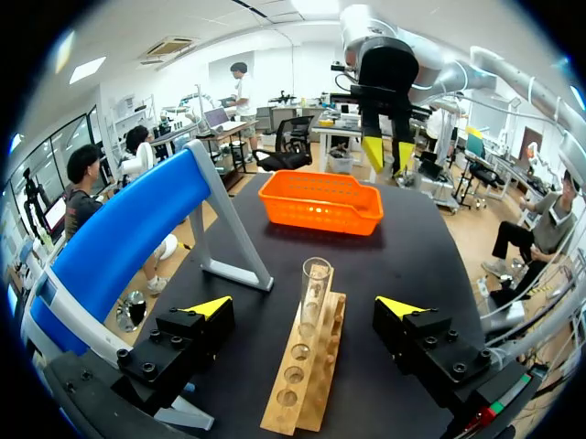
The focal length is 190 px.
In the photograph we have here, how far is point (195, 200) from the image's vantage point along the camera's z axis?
8.07 inches

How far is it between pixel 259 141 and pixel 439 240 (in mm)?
3855

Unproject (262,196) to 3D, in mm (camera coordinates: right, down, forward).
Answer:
(-92, -76, 444)

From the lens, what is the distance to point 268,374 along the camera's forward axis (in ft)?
0.761

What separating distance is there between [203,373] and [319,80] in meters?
5.247

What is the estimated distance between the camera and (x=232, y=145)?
2330 millimetres

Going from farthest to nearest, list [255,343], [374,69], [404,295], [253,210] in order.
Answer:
[253,210]
[404,295]
[255,343]
[374,69]

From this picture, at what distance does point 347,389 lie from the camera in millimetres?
210

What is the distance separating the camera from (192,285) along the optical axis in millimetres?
352

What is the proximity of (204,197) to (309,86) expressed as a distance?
16.647 feet

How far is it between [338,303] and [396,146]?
0.258m

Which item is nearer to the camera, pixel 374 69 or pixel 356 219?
pixel 374 69

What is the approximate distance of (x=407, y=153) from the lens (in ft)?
0.582

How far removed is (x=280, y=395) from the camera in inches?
5.97

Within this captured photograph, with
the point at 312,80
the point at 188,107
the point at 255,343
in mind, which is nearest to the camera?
the point at 255,343

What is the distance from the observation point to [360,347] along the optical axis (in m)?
0.264

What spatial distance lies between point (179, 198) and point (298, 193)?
0.409 m

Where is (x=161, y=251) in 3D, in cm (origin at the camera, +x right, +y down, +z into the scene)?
(-121.5, 20.1, 135.8)

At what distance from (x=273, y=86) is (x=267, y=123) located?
1.106 m

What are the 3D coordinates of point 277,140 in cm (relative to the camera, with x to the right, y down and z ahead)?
(-21.0, -77.1, 156.3)

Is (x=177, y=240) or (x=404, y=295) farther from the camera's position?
(x=177, y=240)

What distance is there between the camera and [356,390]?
0.675 feet

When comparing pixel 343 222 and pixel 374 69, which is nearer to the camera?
pixel 374 69
